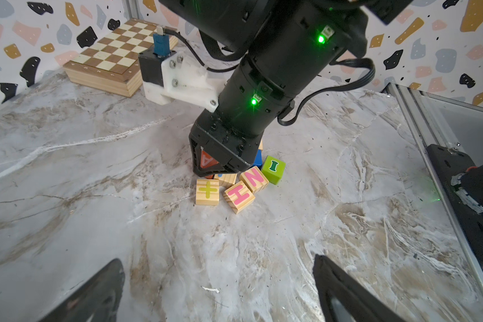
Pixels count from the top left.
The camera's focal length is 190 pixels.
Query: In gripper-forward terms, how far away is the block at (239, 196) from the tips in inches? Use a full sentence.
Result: The fingertips would draw even with the block at (239, 196) after a forward move of 5.3 in.
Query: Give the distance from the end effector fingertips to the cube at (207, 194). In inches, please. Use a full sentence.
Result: The cube at (207, 194) lies roughly 5.7 in from the fingertips.
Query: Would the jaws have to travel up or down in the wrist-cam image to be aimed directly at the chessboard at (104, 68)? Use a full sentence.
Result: To point straight at the chessboard at (104, 68), the robot's hand shifts in its camera picture up.
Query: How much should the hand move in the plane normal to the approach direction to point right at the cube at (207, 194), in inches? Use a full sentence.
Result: The sideways and vertical offset from the gripper's axis to the cube at (207, 194) is 0.6 in left and 2.3 in down.
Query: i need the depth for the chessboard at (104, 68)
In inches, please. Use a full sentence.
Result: The estimated depth of the chessboard at (104, 68) from the camera is 13.3 in.
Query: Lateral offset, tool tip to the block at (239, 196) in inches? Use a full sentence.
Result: Centering the tool tip on the block at (239, 196) calls for a sideways translation of 1.0 in right.
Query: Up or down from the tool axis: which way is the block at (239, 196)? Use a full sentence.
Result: In the end effector's frame, the vertical direction toward the block at (239, 196) is down.
